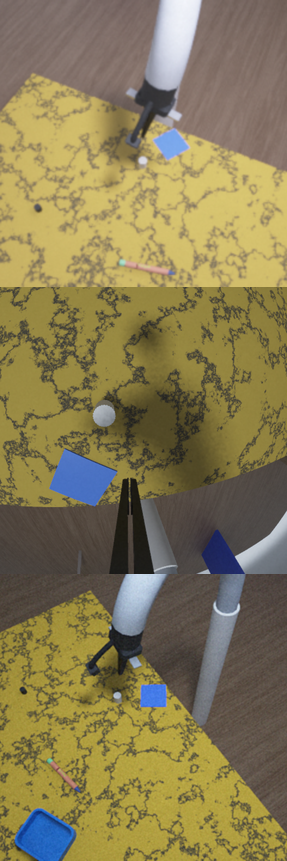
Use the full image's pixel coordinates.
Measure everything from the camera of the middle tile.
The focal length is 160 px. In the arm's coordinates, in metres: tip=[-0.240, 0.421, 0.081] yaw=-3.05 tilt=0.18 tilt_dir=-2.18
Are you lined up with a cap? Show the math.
Cap: at (104, 413)
Spot straight below the gripper: (117, 429)
Gap right in the picture ≈ -0.016 m
Gap up in the picture ≈ 0.028 m
Picture right, in the arm's axes = (cos(yaw), sin(yaw)) = (cos(-3.05), sin(-3.05)) = (-0.996, -0.091)
Picture up, in the arm's axes = (-sin(yaw), cos(yaw)) = (0.091, -0.996)
Move = gap right · picture right + gap up · picture up = -0.016 · (-0.996, -0.091) + 0.028 · (0.091, -0.996) = (0.018, -0.026) m
Target = tip + move = (-0.240, 0.421) + (0.018, -0.026) = (-0.222, 0.395) m
Distance to move = √(0.018² + (-0.026)²) = 0.032 m
Lined up (within 0.02 m)? 0.032 ≥ 0.02, so no
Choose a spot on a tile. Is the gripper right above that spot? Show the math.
Tile: at (81, 478)
Spot straight below the gripper: (117, 429)
Gap right in the picture ≈ -0.053 m
Gap up in the picture ≈ -0.068 m
Picture right, in the arm's axes = (cos(yaw), sin(yaw)) = (cos(-3.05), sin(-3.05)) = (-0.996, -0.091)
Picture up, in the arm's axes = (-sin(yaw), cos(yaw)) = (0.091, -0.996)
Move = gap right · picture right + gap up · picture up = -0.053 · (-0.996, -0.091) + (-0.068) · (0.091, -0.996) = (0.047, 0.073) m
Target = tip + move = (-0.240, 0.421) + (0.047, 0.073) = (-0.193, 0.494) m
Distance to move = √(0.047² + 0.073²) = 0.087 m
Lined up (within 0.02 m)? 0.087 ≥ 0.02, so no
